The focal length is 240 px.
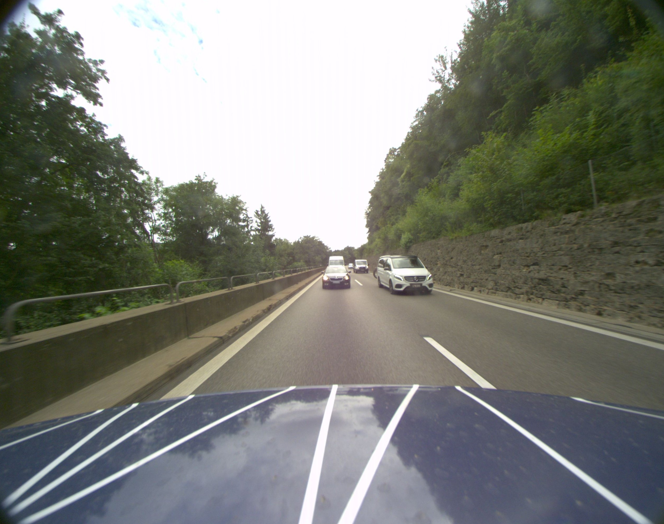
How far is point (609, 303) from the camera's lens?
547 cm

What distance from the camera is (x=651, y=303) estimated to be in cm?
475

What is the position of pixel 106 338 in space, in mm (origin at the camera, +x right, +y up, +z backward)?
(-2963, -1014, -3177)

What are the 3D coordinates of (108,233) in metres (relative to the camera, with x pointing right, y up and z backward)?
(-7.96, 0.99, -8.69)

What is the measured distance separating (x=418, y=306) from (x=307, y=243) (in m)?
60.5

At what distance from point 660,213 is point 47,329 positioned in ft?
49.7

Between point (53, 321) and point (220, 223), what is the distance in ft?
56.7

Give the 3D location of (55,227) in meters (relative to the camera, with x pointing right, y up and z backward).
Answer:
(-9.52, 1.19, -8.41)

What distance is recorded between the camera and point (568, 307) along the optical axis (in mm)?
6370

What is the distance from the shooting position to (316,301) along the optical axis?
34.9 feet

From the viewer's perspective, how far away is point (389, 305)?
922cm

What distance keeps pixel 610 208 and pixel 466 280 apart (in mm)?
5790

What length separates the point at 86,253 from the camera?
29.5ft

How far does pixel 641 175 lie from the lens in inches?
264

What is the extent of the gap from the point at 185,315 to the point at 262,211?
152ft

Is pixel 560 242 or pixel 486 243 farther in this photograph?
pixel 486 243

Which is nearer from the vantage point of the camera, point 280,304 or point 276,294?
point 280,304

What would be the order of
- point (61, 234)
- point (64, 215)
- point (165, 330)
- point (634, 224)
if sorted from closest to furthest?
point (165, 330), point (634, 224), point (61, 234), point (64, 215)

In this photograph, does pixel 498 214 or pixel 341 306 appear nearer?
pixel 341 306

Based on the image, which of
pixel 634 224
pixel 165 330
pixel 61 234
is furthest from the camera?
pixel 61 234

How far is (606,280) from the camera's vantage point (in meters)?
5.68

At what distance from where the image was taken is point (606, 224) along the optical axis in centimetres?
602

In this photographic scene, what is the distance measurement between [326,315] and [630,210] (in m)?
8.11
